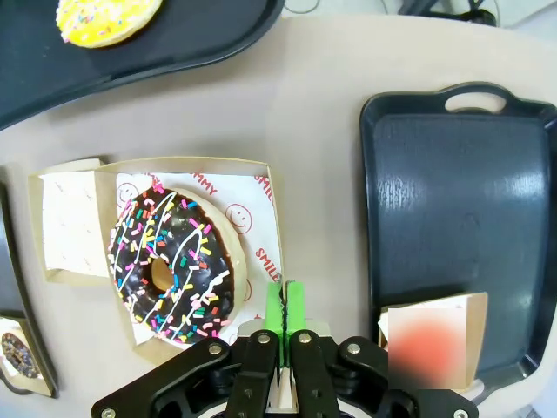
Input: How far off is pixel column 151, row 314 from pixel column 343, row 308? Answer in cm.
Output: about 24.0 cm
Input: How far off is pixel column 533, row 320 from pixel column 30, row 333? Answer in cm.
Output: about 75.4 cm
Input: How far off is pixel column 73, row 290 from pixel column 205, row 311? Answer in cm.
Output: about 32.8 cm
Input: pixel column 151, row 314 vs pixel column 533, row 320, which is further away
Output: pixel column 533, row 320
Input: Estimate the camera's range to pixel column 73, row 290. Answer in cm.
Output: about 36.2 cm
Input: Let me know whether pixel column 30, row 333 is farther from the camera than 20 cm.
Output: yes
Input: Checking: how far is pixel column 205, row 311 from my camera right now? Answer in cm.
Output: about 15.1 cm
